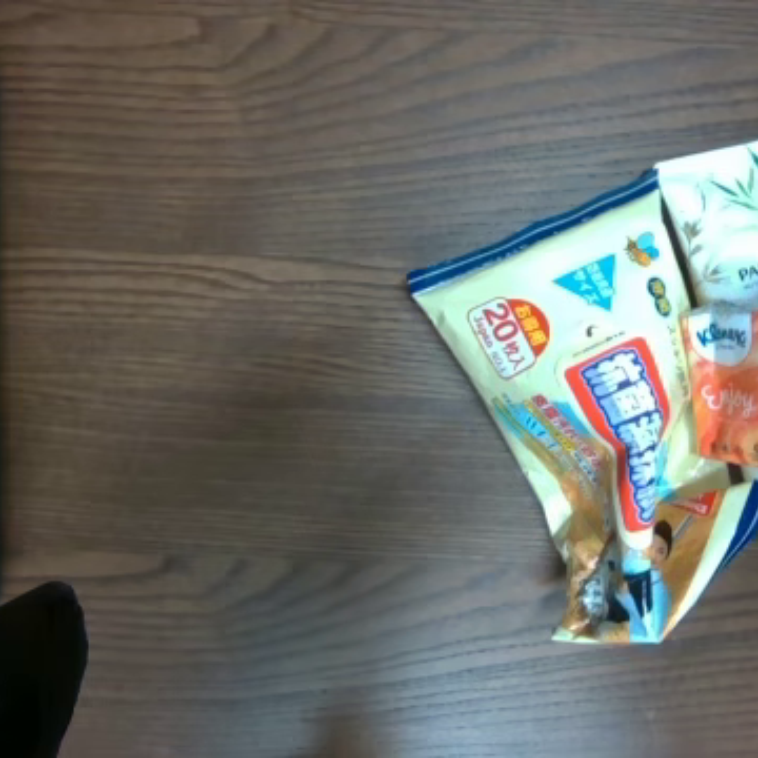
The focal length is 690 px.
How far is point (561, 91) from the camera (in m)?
0.359
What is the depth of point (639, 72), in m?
0.360
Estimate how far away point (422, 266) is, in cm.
36.2
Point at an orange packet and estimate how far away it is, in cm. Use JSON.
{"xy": [744, 337], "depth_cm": 30.6}
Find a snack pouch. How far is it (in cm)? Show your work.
Location: (556, 306)
Edge pixels: (530, 229), (686, 606)
Size in the image = √((686 − 530)² + (606 − 229)²) = 408 px
True size ≈ 19.5 cm
Depth = focal length × true size / size in the image = 690 × 19.5 / 408 = 33.0 cm
